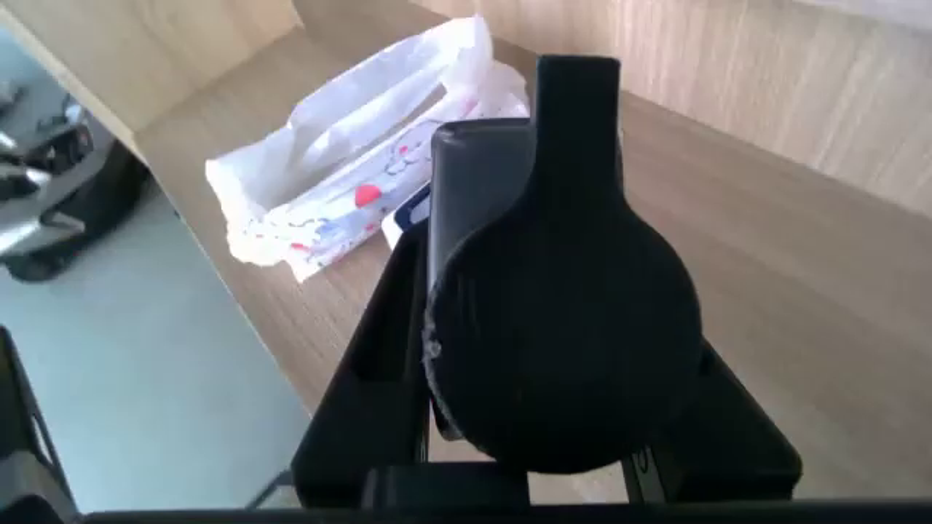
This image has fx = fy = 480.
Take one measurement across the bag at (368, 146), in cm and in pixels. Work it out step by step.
True span ≈ 34.8 cm
Endpoints: (227, 239), (496, 63)
Span in pixels = √((496 − 227)² + (239 − 63)²) = 321 px
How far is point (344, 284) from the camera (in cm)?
48.5
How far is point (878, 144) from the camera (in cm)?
36.2
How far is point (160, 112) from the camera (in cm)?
74.4
